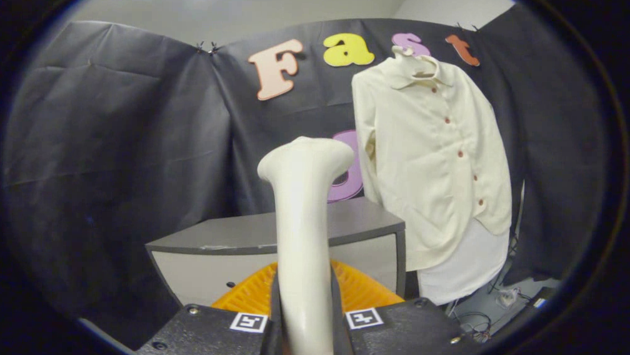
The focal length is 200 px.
The point at (257, 67) — depth? Measure in millimeters. 804 millimetres
The point at (460, 166) — depth? Measure in millimeters. 414 millimetres
The point at (312, 246) — depth? Measure in millimeters. 124 millimetres
